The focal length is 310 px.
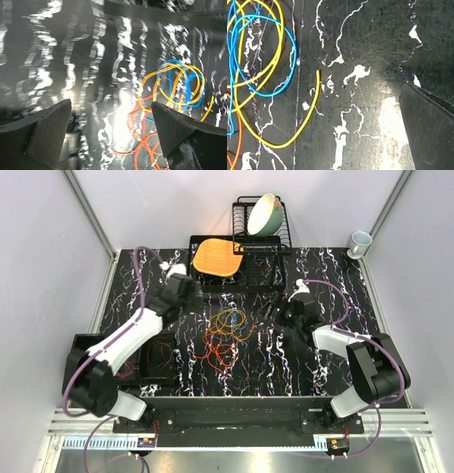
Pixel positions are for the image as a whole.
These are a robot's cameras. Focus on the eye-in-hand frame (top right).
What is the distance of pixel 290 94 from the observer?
0.834 ft

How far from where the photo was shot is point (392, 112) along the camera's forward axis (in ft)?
0.684

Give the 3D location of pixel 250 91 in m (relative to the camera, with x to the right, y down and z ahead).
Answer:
(-0.083, 0.006, 0.279)

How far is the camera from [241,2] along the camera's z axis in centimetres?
27.9

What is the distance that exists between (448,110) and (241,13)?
0.229m

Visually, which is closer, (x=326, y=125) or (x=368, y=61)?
(x=368, y=61)

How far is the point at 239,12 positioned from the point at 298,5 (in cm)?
7.4

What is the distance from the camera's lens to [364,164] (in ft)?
0.732

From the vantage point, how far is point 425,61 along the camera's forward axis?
0.194 m

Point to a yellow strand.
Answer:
[316, 98]

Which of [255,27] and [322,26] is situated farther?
[255,27]

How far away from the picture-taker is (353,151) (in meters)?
0.227

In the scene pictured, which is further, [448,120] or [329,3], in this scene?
[329,3]

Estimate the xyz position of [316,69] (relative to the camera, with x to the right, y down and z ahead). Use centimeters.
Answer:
(-1.9, -1.3, 23.8)

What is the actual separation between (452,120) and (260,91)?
0.664ft

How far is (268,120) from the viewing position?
270mm

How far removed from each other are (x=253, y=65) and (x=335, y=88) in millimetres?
91

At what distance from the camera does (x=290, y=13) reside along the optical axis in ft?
0.815
